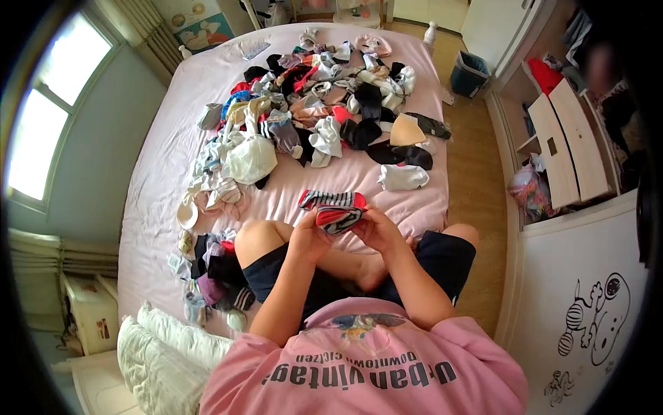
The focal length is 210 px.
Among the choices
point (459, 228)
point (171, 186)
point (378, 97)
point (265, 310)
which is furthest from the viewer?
point (171, 186)

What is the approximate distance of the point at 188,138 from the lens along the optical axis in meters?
0.747

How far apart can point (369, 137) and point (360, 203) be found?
22.4 cm

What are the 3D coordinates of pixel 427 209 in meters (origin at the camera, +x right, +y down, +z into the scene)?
(0.293, -0.014, 0.596)

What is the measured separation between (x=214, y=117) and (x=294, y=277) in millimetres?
759

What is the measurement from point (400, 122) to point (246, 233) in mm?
587

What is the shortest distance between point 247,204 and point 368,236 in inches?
16.90

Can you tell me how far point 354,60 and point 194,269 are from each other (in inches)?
40.34

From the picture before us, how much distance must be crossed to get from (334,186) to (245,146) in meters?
0.310

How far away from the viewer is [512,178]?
0.852 m

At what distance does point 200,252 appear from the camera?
63.3 cm

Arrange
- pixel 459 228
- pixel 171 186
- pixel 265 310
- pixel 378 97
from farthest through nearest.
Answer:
pixel 171 186 → pixel 378 97 → pixel 459 228 → pixel 265 310

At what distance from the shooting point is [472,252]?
1.696 feet

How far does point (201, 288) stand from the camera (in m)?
0.563

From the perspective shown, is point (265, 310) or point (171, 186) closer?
point (265, 310)

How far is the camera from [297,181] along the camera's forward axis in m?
0.674

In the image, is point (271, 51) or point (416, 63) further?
point (271, 51)

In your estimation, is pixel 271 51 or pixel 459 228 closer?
pixel 459 228

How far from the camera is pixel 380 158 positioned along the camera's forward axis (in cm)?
64.5

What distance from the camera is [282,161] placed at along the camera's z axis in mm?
678

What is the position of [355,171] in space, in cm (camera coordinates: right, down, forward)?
(7.7, -13.1, 64.3)

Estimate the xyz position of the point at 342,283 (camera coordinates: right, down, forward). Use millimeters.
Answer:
(33, 198, 588)

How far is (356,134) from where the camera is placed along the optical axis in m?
0.619
